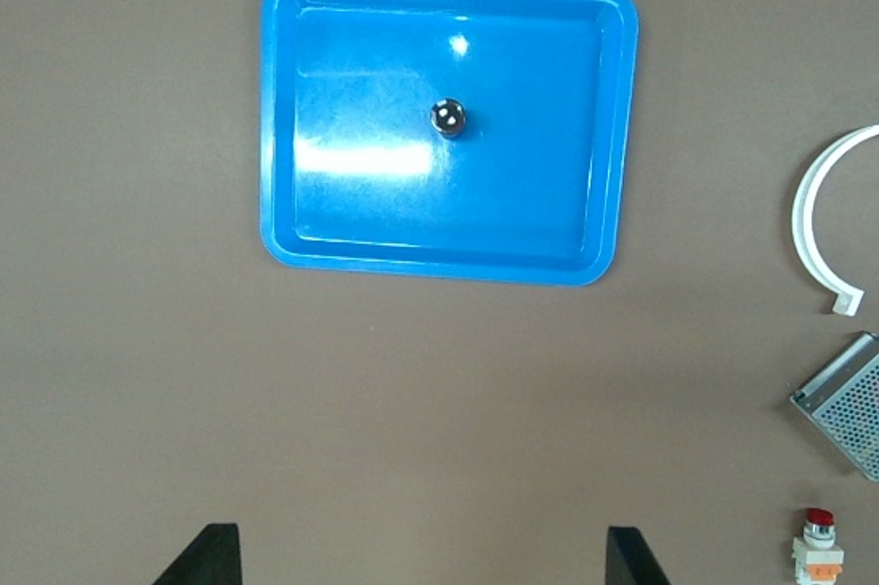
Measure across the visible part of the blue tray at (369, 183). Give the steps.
True size ≈ 33.1 cm
Edge pixels: (262, 114), (625, 136)
Size in the image = √((625 - 262)² + (136 - 114)²) = 364 px
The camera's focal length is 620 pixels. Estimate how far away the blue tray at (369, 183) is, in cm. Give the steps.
Depth = focal length · true size / size in the image = 620 · 33.1 / 364 = 56.4 cm
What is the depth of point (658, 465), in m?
0.643
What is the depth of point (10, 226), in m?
0.620
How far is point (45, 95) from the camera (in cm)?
59.5
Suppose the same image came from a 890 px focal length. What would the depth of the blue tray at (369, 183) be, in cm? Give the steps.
Depth = focal length · true size / size in the image = 890 · 33.1 / 364 = 80.9 cm
